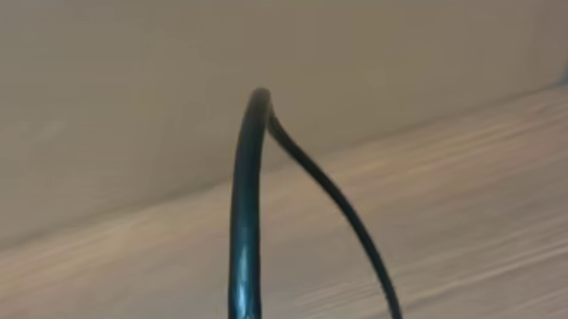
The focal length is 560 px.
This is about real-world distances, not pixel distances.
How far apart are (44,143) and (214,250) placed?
0.163m

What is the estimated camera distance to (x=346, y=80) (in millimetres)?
491

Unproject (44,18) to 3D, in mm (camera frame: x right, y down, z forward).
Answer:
(-158, -93, 364)

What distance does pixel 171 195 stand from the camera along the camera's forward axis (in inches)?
20.08

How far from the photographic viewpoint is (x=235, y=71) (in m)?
0.445

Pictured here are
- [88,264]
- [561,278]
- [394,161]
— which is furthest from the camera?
[394,161]

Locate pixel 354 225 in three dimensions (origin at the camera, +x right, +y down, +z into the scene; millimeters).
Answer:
(58, 56, 474)

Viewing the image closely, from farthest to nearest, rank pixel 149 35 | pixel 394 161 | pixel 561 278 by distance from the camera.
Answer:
pixel 394 161 > pixel 561 278 > pixel 149 35

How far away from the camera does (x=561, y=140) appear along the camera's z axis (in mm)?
527

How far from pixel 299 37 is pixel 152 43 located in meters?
0.114

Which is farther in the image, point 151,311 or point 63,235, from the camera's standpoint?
point 63,235

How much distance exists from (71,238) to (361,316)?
26.3cm

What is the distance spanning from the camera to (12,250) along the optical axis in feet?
1.582

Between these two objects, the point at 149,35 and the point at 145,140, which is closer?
the point at 149,35

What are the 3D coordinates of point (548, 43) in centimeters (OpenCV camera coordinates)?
(24.1, -10.5, 54.4)

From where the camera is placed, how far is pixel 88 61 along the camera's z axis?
0.396 m

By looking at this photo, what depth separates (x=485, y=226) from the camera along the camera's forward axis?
46.7 cm

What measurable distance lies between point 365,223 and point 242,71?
162 millimetres

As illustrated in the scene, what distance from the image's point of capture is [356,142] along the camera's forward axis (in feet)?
1.788

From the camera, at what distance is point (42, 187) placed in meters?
0.453

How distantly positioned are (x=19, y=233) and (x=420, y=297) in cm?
34.4

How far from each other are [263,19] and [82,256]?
25.2cm

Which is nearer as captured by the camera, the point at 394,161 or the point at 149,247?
the point at 149,247
